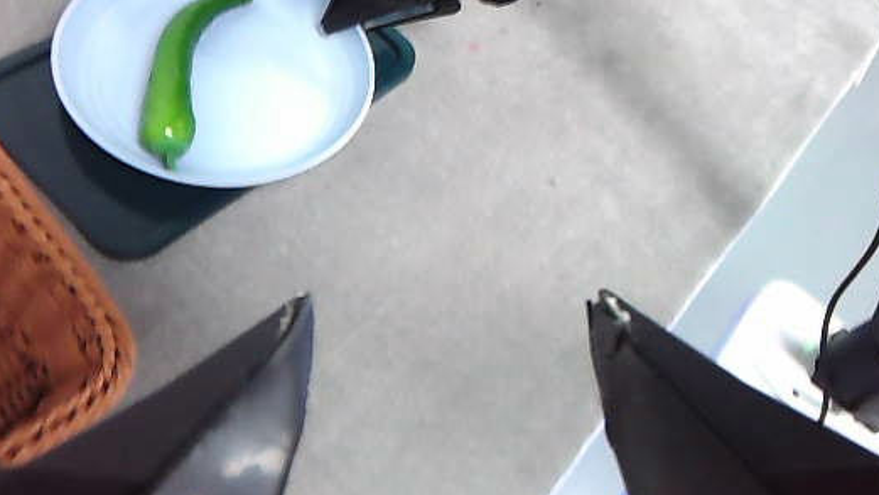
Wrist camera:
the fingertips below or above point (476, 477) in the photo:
above
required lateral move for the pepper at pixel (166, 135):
left
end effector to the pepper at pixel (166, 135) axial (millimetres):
341
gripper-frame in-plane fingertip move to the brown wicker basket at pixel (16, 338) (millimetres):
left by 224 / down by 150
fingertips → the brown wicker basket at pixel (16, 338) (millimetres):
354
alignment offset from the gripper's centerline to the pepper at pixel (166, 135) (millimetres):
left by 177 / down by 78
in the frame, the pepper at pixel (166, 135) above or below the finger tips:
above
